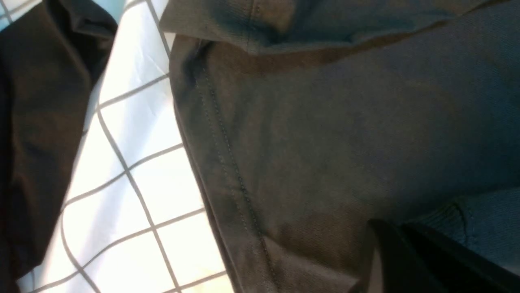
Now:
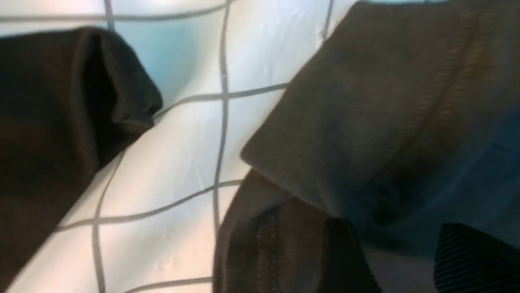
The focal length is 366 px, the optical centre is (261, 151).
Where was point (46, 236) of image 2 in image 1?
[78, 130]
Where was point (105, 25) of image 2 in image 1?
out of view
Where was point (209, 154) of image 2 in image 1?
[155, 45]
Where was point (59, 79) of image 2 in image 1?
[52, 29]
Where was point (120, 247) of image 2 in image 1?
[119, 122]
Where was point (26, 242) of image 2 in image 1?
[68, 137]
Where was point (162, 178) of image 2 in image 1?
[126, 68]
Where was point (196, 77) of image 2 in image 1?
out of view
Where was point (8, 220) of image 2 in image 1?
[54, 126]
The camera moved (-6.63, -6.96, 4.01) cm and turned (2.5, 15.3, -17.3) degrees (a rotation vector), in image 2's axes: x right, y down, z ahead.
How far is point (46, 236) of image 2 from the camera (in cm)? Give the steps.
Match in image 1: (78, 130)
Lens distortion: small
Corrected for the turn = (78, 130) rotated by (-2.5, -15.3, 17.3) degrees = (-47, 63)
Shift in y = 63 - 236 = -173 px
Pixels from centre = 63 - 151 = -88 px
Depth = (focal length · move down - pixels from centre · move ahead) / shift = (366 · (-6.96) - (-88) · 4.01) / (-173) = (-2547.36 - (-352.88)) / (-173) = -2194.48 / (-173) = 12.7 cm
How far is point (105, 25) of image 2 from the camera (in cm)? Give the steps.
Match in image 1: out of view, so can't triangulate
Depth ≈ 13.1 cm
